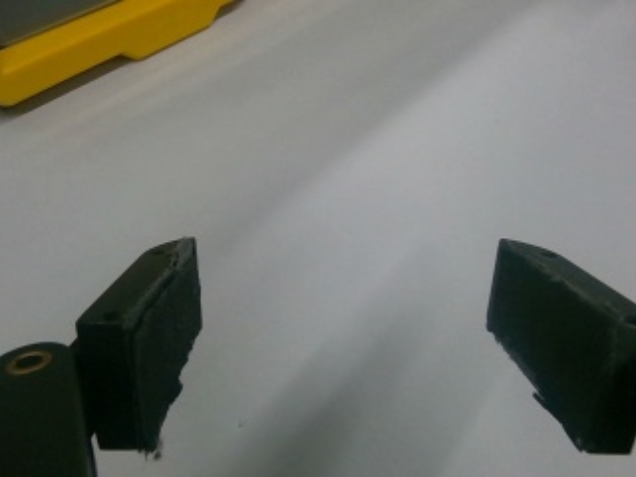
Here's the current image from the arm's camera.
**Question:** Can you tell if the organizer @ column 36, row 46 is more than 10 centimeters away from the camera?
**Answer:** Yep

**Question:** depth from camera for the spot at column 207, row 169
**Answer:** Approximately 19.5 centimeters

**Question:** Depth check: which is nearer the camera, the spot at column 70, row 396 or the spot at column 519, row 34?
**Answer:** The spot at column 70, row 396

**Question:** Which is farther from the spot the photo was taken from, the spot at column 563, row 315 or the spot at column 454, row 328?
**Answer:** The spot at column 454, row 328

